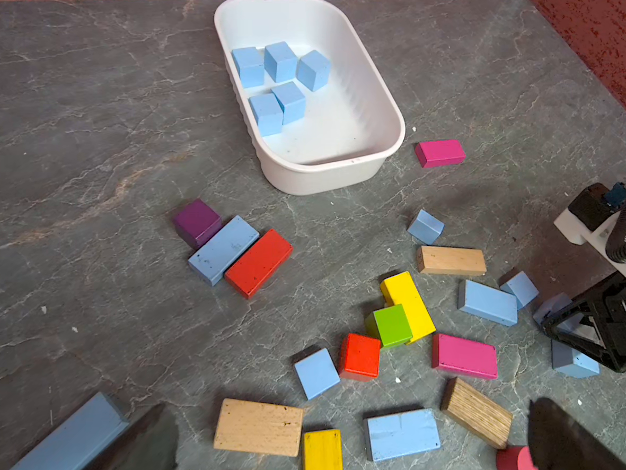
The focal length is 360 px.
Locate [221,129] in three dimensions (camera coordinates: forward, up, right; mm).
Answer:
(417, 114, -102)

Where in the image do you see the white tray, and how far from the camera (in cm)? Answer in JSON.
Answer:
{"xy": [316, 176], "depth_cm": 34.4}

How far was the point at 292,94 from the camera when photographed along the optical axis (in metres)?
0.413

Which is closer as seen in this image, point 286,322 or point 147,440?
point 147,440

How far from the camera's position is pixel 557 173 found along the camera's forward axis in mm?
480

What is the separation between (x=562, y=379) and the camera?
351 mm

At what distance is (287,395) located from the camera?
31.0 centimetres

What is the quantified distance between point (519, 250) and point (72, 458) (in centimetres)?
45.2

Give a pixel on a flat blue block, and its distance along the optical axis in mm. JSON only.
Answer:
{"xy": [400, 434], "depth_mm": 295}

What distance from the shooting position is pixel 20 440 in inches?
10.89

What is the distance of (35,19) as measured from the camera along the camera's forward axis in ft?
1.442

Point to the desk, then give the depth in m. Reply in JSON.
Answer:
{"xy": [40, 121], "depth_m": 0.385}

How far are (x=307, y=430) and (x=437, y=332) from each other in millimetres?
149

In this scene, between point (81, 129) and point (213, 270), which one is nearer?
point (213, 270)

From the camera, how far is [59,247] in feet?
1.100

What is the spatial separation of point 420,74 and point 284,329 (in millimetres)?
411

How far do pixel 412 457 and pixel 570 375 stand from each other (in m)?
0.193

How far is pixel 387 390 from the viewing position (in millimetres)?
322

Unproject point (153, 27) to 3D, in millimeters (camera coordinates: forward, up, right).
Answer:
(468, 248, -199)
